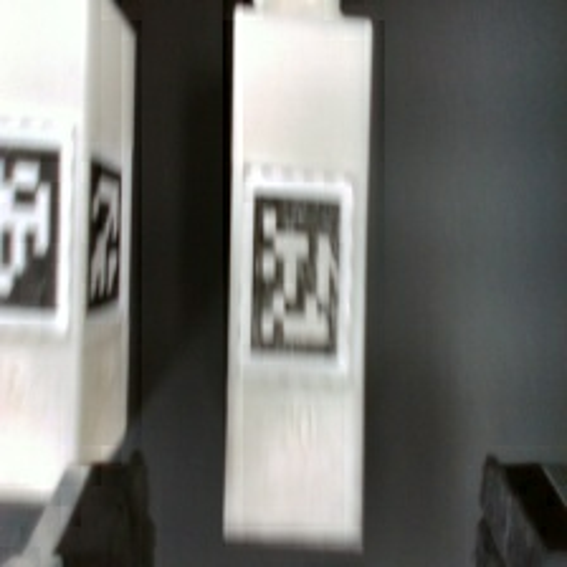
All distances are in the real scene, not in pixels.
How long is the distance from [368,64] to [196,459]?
81 mm

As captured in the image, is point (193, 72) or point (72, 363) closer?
point (72, 363)

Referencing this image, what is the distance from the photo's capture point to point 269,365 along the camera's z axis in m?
0.09

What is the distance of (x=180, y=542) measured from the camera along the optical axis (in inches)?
4.83

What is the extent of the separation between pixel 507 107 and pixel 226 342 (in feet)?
0.32

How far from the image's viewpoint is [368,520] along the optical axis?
0.413 ft

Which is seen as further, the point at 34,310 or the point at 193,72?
the point at 193,72

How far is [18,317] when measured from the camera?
0.09 m

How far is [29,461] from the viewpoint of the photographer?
0.09m

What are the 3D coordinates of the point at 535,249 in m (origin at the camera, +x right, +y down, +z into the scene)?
(0.078, -0.005, 0.126)

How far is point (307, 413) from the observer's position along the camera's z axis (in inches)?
3.55

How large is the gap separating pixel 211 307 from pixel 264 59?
0.05 meters

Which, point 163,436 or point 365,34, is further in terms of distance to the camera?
point 163,436

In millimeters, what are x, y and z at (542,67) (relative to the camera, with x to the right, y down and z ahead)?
(80, -37, 125)

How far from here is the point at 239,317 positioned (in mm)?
90

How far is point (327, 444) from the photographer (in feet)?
0.30

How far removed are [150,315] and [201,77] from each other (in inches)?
1.68

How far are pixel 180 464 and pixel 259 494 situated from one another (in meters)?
0.04

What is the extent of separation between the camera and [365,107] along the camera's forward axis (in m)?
0.09

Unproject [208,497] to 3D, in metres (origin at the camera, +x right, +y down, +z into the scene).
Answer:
(-0.024, 0.038, 0.123)
